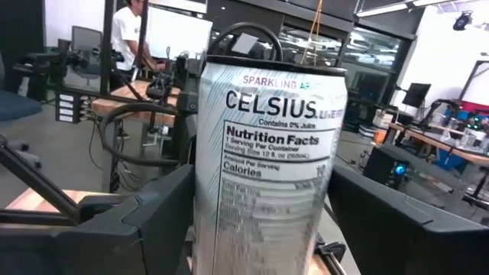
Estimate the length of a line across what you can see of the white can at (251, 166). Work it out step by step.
Real size ≈ 4.7 cm
Opposite edges: (196, 164), (332, 170)
Apparent size = √((332 − 196)² + (170 − 164)²) = 136 px
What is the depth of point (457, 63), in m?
3.719
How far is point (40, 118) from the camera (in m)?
2.941
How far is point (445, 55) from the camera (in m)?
3.947
